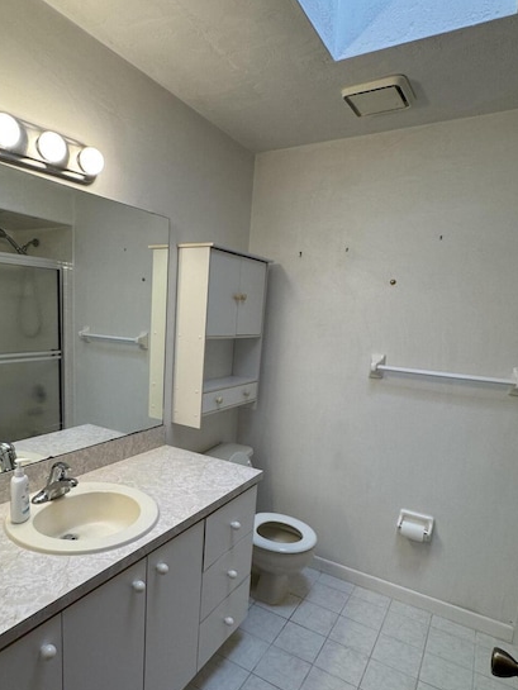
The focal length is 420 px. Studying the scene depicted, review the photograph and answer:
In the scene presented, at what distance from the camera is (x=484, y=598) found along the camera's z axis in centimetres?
204

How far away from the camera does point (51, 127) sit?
139 centimetres

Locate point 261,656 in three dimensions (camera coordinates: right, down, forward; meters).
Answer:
(0.01, 1.37, 1.69)

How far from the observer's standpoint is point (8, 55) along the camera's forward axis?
4.10 feet

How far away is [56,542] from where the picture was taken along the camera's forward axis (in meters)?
1.02

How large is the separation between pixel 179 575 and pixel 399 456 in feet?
4.48

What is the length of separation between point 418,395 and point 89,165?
5.77ft

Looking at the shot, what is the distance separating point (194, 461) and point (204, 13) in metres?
1.56

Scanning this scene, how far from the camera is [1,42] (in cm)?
123

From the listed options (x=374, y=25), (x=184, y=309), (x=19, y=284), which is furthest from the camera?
(x=184, y=309)

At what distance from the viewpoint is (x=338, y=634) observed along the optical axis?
1.89 metres

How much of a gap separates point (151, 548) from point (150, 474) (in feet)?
1.68

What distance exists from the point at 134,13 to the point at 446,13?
943 mm

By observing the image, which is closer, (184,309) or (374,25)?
(374,25)

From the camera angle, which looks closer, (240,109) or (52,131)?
(52,131)

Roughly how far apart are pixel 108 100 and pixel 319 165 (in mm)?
1157

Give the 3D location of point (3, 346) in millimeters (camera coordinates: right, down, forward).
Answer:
(-831, 11, 1277)

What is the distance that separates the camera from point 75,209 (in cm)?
148

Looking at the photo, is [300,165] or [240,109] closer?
[240,109]

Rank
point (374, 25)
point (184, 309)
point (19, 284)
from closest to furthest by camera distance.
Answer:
1. point (19, 284)
2. point (374, 25)
3. point (184, 309)

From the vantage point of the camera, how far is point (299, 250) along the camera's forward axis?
2436mm

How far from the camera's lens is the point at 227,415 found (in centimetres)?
252

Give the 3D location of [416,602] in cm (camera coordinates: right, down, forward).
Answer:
(81, 136, 216)
